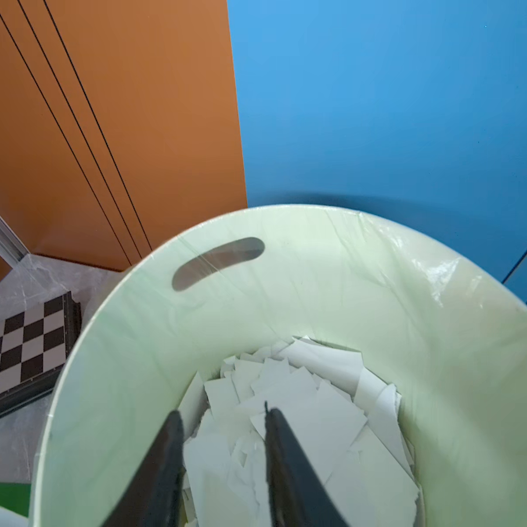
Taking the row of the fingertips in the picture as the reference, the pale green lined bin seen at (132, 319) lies above it.
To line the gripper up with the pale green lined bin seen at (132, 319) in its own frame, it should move 2.8 in to the left and 2.0 in down.
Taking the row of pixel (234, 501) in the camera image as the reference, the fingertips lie above it.
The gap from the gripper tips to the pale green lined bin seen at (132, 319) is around 5.8 in.
